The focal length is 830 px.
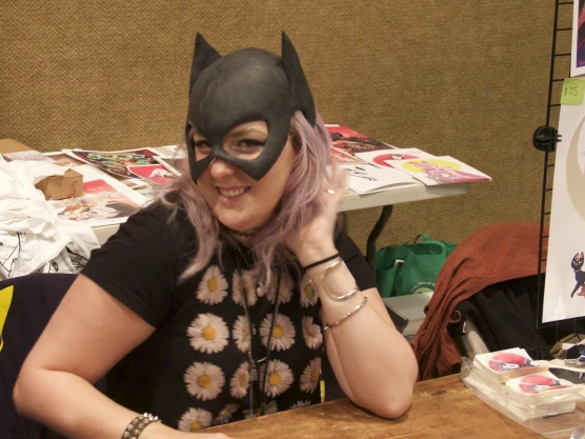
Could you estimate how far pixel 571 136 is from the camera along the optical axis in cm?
138

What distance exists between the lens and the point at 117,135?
262cm

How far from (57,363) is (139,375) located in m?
0.20

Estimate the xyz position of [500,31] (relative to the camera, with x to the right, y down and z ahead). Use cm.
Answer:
(79, -72, 321)

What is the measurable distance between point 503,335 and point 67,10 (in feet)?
5.17

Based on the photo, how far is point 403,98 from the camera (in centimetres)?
310

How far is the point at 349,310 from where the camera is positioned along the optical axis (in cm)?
128

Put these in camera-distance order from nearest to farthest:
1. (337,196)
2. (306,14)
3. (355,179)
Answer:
(337,196), (355,179), (306,14)

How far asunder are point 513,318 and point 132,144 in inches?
56.0

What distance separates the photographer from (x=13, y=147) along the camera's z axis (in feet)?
7.64

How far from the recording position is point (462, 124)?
3.25 meters

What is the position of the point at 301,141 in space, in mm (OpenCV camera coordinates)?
(14, -121, 1290)

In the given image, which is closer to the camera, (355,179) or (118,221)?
(118,221)

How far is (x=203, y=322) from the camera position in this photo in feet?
4.31

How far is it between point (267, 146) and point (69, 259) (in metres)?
0.81

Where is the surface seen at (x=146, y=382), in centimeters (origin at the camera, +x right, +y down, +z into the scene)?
(-24, 27, 134)

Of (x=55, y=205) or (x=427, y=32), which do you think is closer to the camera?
(x=55, y=205)

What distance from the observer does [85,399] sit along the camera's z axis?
3.73 ft

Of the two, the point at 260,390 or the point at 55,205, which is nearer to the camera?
the point at 260,390

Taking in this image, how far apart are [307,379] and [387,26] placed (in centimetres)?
186

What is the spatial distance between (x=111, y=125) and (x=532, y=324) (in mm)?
1461

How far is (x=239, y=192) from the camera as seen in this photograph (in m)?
1.26

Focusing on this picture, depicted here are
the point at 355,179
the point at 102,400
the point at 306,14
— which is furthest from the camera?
the point at 306,14
